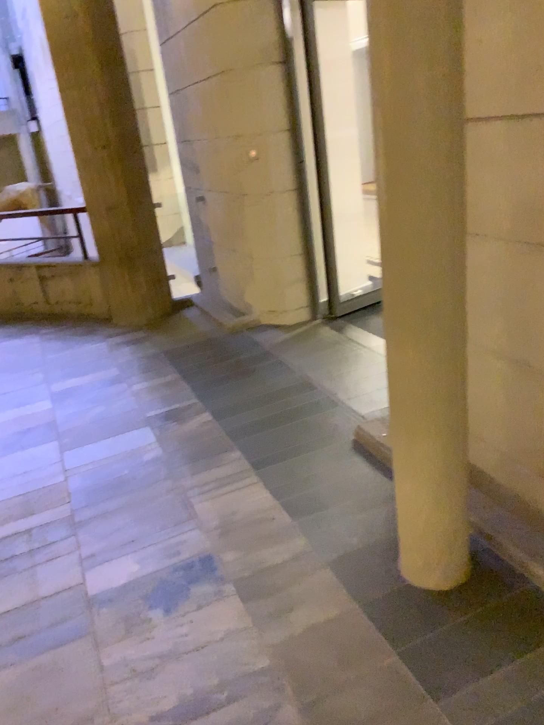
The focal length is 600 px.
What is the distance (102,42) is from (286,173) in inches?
64.4

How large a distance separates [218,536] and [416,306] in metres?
1.19

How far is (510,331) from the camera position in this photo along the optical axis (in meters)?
2.08

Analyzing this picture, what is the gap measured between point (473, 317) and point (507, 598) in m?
0.93

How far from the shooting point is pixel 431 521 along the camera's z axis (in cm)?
179

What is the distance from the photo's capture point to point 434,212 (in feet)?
4.70

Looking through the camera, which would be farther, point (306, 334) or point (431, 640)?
point (306, 334)

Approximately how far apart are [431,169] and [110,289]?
151 inches

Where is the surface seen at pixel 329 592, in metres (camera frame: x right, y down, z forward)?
(0.18, 0.72, 1.91)

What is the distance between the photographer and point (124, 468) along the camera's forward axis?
280cm

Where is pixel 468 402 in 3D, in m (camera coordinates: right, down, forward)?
(0.74, 0.15, 2.29)

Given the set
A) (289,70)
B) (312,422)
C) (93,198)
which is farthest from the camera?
(93,198)

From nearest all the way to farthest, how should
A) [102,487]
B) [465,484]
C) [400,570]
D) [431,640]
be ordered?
[431,640] → [400,570] → [465,484] → [102,487]

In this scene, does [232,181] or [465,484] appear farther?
[232,181]

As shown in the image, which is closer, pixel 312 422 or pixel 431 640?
pixel 431 640

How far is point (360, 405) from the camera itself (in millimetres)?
3051

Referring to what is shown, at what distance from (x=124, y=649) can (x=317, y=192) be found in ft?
10.4

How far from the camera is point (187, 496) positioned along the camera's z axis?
98.9 inches

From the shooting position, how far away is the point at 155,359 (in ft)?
13.3

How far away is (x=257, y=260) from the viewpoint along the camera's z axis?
14.4 ft

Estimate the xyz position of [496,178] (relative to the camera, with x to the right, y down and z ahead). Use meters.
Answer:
(0.72, -0.59, 1.94)

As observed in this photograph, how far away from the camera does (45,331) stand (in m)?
4.90

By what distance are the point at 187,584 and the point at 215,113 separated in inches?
135
